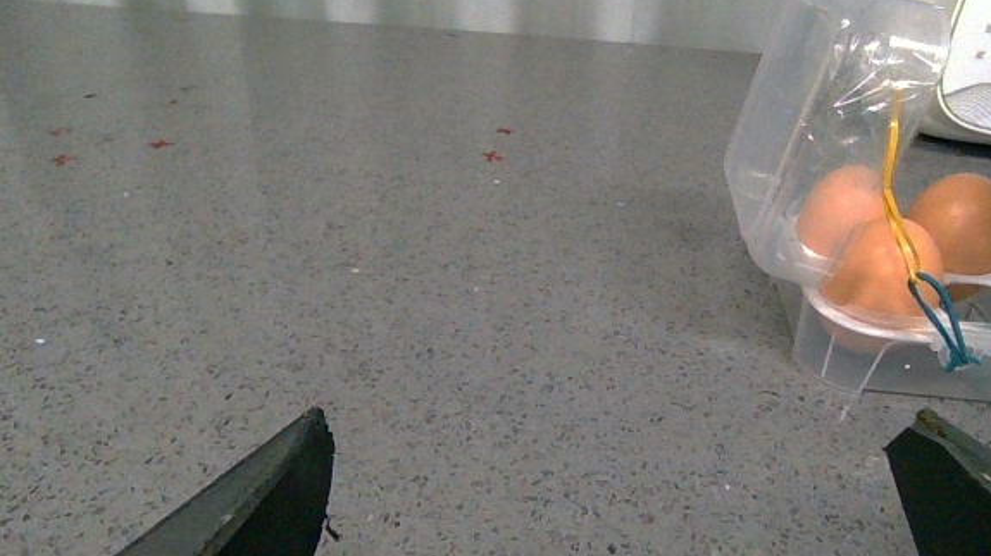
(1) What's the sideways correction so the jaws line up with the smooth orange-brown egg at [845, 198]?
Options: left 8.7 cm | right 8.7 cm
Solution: right 8.7 cm
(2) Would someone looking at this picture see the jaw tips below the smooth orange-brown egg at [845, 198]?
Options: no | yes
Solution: yes
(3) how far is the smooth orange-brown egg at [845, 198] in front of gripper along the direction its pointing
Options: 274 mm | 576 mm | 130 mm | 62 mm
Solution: 130 mm
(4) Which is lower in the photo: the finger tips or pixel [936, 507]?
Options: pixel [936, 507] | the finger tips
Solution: pixel [936, 507]
